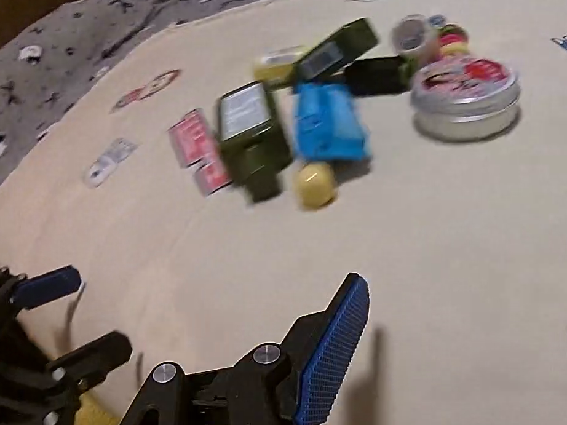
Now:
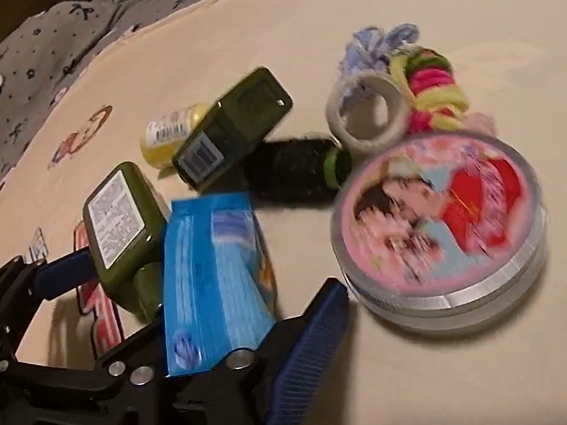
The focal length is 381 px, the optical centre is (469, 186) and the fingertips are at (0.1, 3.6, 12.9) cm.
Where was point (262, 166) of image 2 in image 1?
[360, 70]
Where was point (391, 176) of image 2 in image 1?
[441, 73]
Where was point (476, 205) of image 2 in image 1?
[485, 75]
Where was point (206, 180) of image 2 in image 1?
[324, 73]
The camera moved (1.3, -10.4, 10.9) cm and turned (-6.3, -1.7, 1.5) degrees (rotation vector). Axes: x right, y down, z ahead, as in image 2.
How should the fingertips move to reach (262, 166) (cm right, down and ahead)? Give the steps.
Same point in image 1: (360, 70)
Lens distortion: too large to triangulate
Depth ~ 14.4 cm
Right of the camera ~ -8.8 cm
Down from the camera ~ -0.8 cm
From the fingertips = (right, down, depth) - fingertips = (-8.8, -0.8, 14.4) - (0.1, 3.6, 12.9) = (-8.9, -4.4, 1.5) cm
Between the fingers? no
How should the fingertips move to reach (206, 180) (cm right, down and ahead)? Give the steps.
Same point in image 1: (324, 73)
Lens distortion: too large to triangulate
Depth ~ 14.1 cm
Right of the camera ~ -11.9 cm
Down from the camera ~ -0.3 cm
From the fingertips = (right, down, depth) - fingertips = (-11.9, -0.3, 14.1) - (0.1, 3.6, 12.9) = (-12.0, -3.9, 1.2) cm
Between the fingers? no
